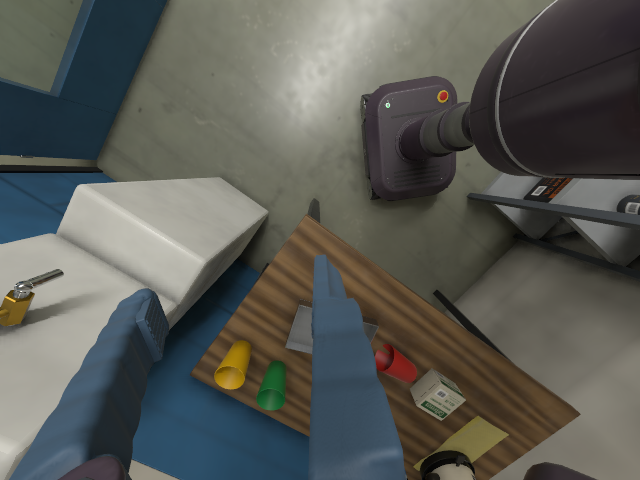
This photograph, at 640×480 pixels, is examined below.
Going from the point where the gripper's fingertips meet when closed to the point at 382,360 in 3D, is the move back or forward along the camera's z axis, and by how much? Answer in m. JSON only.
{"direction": "forward", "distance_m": 0.468}

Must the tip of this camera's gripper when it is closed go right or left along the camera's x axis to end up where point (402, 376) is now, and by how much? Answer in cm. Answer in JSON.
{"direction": "right", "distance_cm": 22.4}

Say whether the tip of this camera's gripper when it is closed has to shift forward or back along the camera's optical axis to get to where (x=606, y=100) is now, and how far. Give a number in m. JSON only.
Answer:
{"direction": "forward", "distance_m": 0.064}

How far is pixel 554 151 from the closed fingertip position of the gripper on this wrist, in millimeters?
421

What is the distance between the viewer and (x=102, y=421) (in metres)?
0.079

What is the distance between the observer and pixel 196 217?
2.429 ft

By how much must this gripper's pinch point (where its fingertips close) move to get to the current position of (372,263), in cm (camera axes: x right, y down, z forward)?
(13.8, 3.1, 39.7)

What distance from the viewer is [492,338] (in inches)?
47.31

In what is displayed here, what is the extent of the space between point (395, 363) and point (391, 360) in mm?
80

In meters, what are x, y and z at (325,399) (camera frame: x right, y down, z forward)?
(0.002, 0.046, 0.065)

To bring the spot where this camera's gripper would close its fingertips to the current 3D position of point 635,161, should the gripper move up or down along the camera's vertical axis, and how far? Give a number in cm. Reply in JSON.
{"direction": "up", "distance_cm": 12.4}

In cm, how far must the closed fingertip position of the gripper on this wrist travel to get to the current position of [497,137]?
45.7

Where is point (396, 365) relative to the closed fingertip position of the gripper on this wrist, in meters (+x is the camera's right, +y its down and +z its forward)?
(0.203, 0.299, 0.406)

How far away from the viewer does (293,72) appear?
1.149 meters

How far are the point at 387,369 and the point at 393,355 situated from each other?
0.083 m

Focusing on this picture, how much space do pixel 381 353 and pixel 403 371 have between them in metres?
0.074

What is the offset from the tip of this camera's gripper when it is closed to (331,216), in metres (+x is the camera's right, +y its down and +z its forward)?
(0.071, -0.170, 1.168)

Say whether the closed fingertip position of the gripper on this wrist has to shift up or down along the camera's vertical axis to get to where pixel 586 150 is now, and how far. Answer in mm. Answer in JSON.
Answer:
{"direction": "up", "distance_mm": 149}

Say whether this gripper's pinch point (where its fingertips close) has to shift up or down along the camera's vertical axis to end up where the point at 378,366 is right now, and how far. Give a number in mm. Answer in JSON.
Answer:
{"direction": "down", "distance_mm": 324}

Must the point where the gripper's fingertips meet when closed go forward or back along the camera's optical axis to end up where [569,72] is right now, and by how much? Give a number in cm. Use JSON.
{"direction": "forward", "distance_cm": 9.1}
